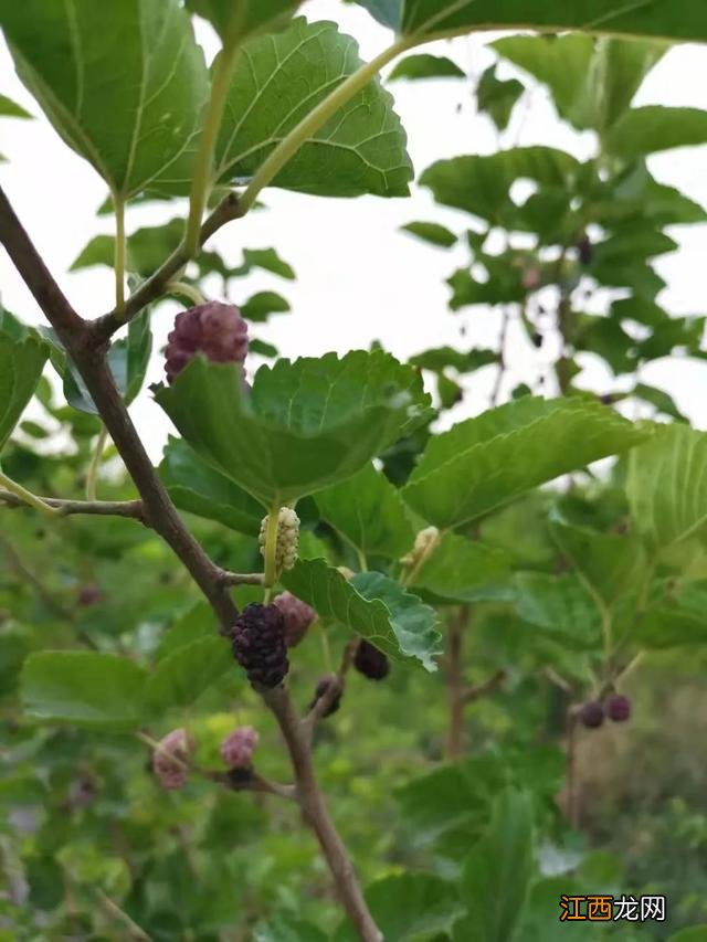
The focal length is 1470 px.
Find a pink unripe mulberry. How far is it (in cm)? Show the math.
Position in the image: (206, 337)
Endpoints: (165, 353), (244, 321)
Apparent size = sqrt((244 - 165)^2 + (353 - 321)^2) = 85 px
True size ≈ 1.5 cm
Depth = focal length * true size / apparent size = 1470 * 1.5 / 85 = 25.9 cm
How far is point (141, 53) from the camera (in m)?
0.243
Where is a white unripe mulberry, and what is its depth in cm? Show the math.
Position in the image: (283, 539)
Endpoints: (282, 571), (284, 507)
Apparent size = sqrt((284 - 282)^2 + (571 - 507)^2) = 64 px
True size ≈ 1.3 cm
Depth = focal length * true size / apparent size = 1470 * 1.3 / 64 = 29.9 cm
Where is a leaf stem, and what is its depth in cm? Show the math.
Position in the image: (211, 137)
Endpoints: (187, 256), (242, 4)
Apparent size = sqrt((242 - 187)^2 + (256 - 4)^2) = 258 px
True size ≈ 4.2 cm
Depth = focal length * true size / apparent size = 1470 * 4.2 / 258 = 23.9 cm
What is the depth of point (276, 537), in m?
0.286
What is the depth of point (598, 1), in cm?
23.5
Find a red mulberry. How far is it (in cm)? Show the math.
Position in the image: (261, 644)
Endpoints: (255, 603), (267, 686)
Apparent size = sqrt((267 - 255)^2 + (686 - 603)^2) = 84 px
True size ≈ 1.7 cm
Depth = focal length * true size / apparent size = 1470 * 1.7 / 84 = 29.8 cm
